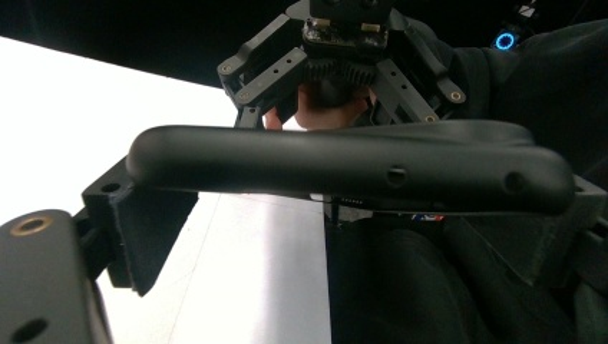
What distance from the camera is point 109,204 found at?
0.218 ft

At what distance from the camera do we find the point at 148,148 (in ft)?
0.200

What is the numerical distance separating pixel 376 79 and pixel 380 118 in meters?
0.031

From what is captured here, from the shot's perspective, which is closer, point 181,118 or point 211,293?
point 211,293

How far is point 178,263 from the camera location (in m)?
0.243

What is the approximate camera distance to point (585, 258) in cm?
6.4

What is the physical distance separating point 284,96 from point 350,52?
4.5 cm

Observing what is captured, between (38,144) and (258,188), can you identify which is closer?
(258,188)

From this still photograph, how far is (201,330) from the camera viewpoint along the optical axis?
20.8cm

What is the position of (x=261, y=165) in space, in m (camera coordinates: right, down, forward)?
(-0.008, -0.001, 0.059)

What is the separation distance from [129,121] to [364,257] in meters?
0.321

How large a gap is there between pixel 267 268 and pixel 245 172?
0.710ft

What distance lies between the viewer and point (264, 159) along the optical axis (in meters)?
0.059

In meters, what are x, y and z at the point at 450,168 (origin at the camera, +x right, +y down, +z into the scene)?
(0.027, -0.001, 0.057)

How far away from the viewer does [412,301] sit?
270 mm

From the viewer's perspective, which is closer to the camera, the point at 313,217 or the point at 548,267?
the point at 548,267

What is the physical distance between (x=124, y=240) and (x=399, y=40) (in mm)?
175

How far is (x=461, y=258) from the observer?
292 mm

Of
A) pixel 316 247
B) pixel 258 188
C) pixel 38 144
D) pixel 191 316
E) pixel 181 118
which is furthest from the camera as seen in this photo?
pixel 181 118

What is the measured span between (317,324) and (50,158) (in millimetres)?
295

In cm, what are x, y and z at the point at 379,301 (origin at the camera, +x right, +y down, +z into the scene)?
(6.8, 11.5, 27.2)

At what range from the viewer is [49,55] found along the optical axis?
1.512 ft

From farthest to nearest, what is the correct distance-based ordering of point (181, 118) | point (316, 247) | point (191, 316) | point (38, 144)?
point (181, 118) > point (38, 144) > point (316, 247) > point (191, 316)
